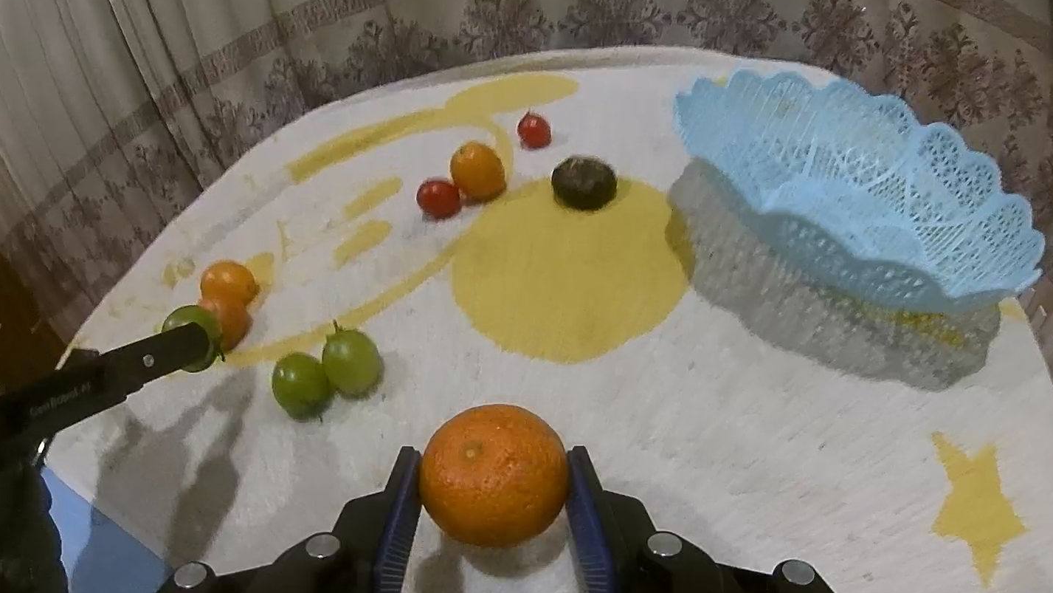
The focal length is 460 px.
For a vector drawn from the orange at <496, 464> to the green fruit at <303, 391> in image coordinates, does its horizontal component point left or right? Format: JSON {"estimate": "left"}
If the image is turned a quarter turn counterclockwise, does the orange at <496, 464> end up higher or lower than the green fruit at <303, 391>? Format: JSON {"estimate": "higher"}
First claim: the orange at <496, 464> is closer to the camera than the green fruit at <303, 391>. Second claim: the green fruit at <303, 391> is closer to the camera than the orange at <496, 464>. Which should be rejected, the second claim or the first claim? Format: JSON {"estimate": "the second claim"}
